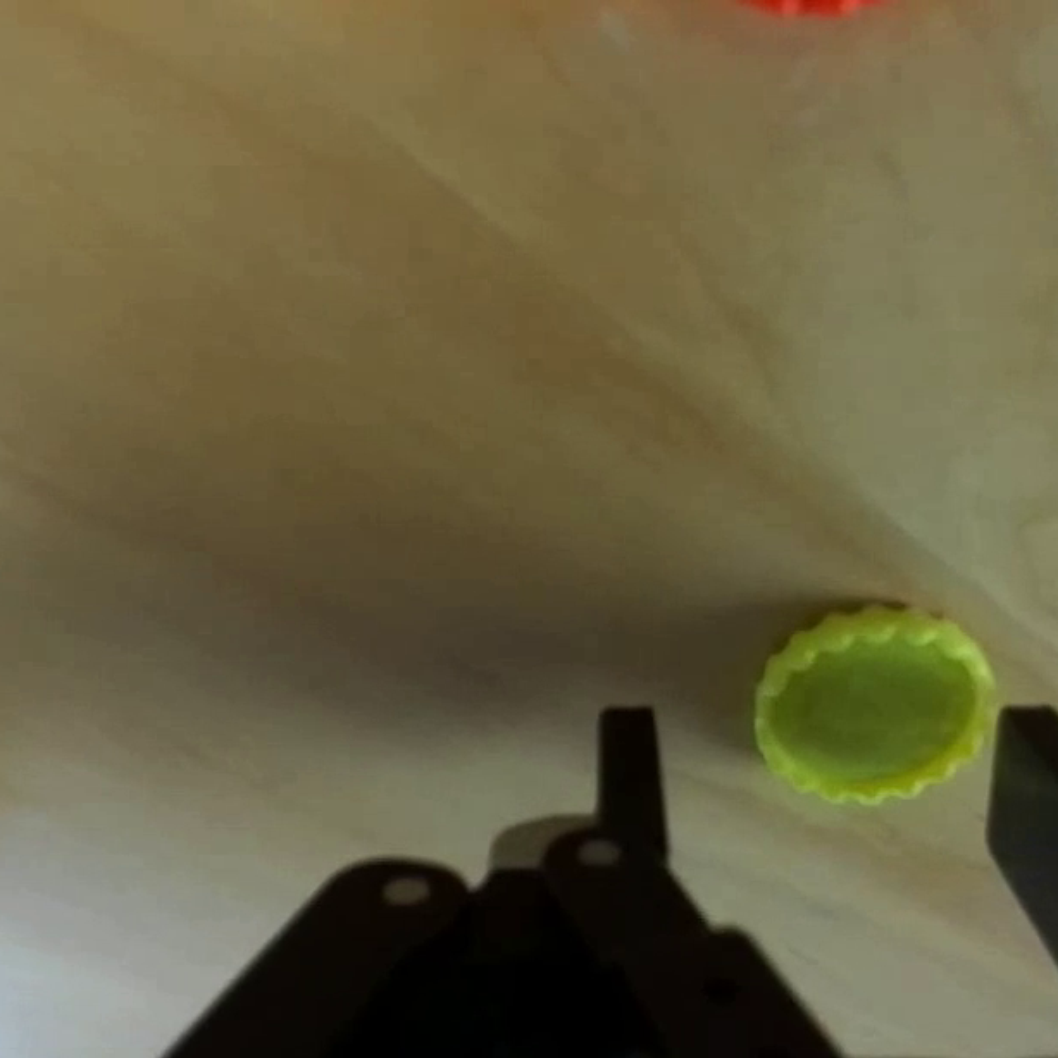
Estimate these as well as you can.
Could you tell me the width of the yellow disc (centimetres)? Tell me briefly. About 3.2 centimeters.
